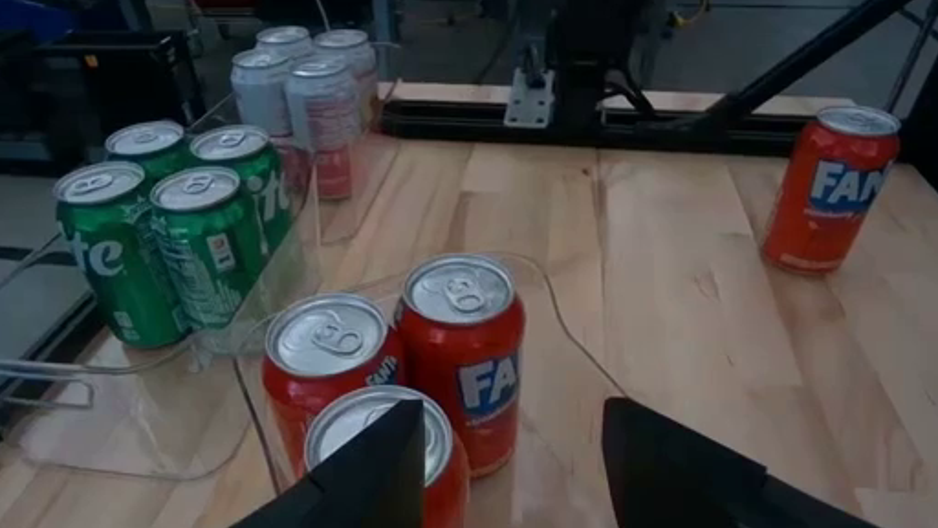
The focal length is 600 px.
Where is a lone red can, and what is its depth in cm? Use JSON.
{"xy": [830, 164], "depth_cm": 43.0}
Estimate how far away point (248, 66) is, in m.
0.551
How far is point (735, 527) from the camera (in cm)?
6.3
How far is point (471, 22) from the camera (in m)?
3.691
